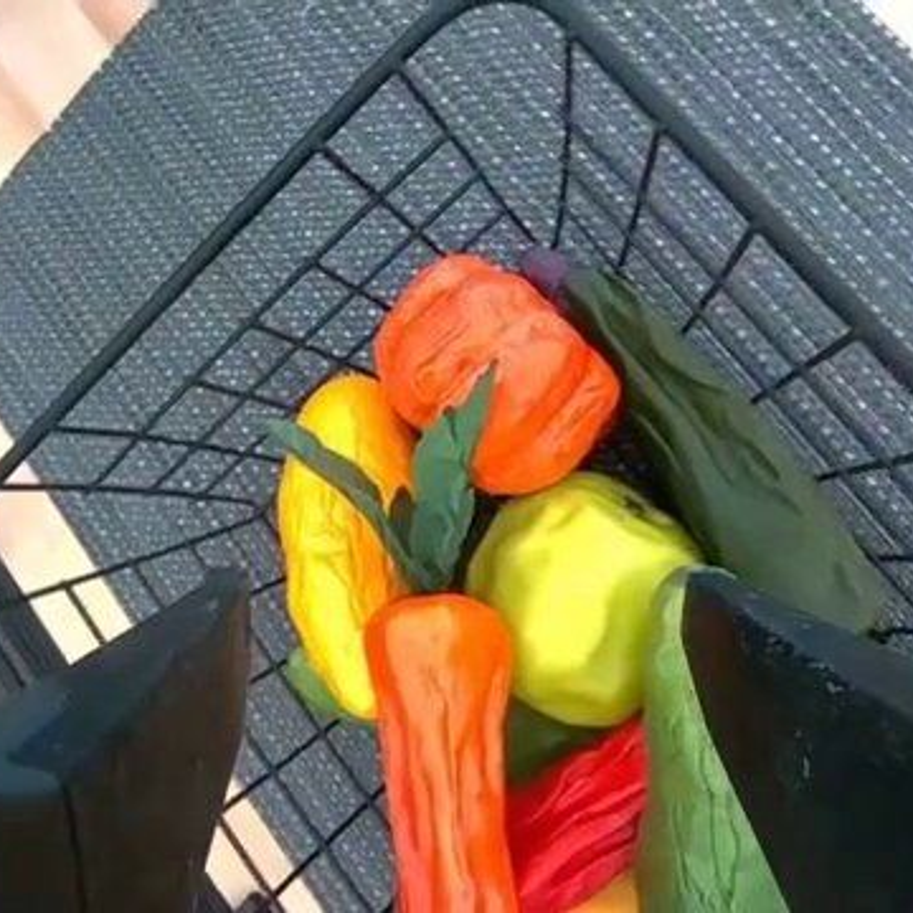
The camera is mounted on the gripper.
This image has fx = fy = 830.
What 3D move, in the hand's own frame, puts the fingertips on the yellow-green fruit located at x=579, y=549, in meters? right: 0.039, then down: 0.048, then forward: 0.112
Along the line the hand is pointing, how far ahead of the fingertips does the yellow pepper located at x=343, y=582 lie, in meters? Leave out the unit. 0.127
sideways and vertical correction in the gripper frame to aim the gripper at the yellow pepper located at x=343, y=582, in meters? left: 0.028, then down: 0.067
